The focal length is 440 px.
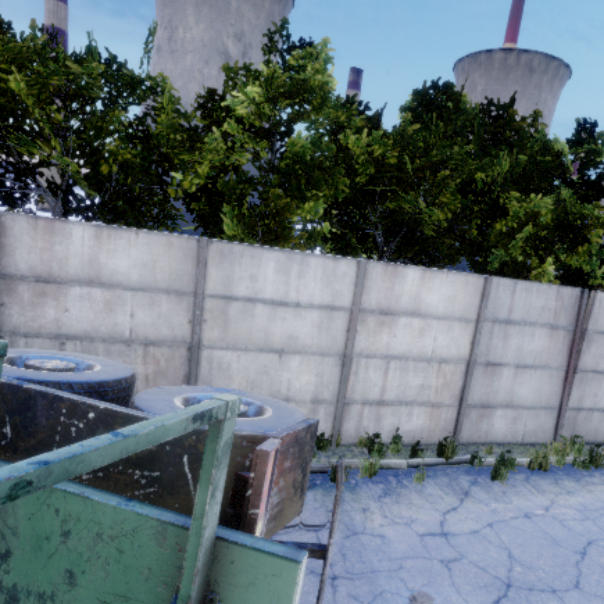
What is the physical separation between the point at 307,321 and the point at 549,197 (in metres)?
9.22

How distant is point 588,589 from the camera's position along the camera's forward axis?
213 inches

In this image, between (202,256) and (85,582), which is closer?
(85,582)

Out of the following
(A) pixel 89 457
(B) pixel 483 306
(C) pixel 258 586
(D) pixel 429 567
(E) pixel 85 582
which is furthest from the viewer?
(B) pixel 483 306

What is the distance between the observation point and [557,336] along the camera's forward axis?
374 inches

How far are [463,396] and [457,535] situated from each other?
130 inches

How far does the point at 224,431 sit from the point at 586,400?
34.8 feet

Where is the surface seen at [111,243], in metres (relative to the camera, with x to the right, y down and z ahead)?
(-2.92, -0.89, 7.38)

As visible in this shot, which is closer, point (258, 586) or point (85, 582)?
point (258, 586)

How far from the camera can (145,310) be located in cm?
765

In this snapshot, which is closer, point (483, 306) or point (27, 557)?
point (27, 557)

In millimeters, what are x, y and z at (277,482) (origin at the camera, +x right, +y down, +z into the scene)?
(-147, 1134, 2768)

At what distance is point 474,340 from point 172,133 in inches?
292

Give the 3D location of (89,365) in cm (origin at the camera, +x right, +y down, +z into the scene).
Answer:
(-185, 58, 416)

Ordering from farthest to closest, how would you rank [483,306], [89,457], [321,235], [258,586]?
[321,235] > [483,306] > [258,586] > [89,457]

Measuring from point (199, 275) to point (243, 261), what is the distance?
0.76 metres

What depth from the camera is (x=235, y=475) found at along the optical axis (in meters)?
2.66

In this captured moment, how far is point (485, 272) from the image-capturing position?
1302 cm

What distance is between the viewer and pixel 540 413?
380 inches

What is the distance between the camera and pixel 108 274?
294 inches

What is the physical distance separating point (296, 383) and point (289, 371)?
11.4 inches

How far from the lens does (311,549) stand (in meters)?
2.94

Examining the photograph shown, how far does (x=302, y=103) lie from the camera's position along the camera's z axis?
9.05 m
